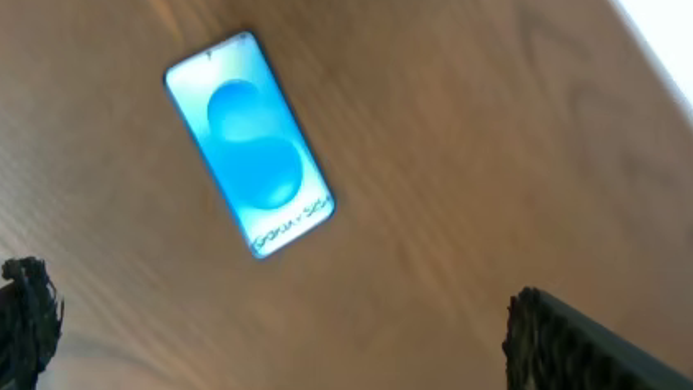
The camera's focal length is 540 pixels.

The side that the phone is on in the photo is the left.
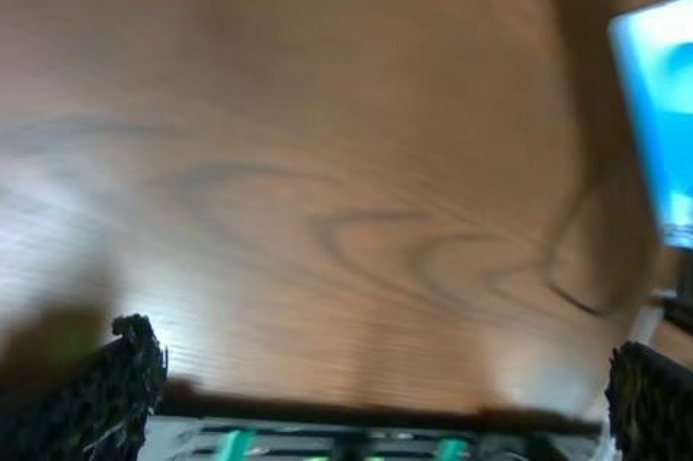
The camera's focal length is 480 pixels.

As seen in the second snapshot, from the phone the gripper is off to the left.
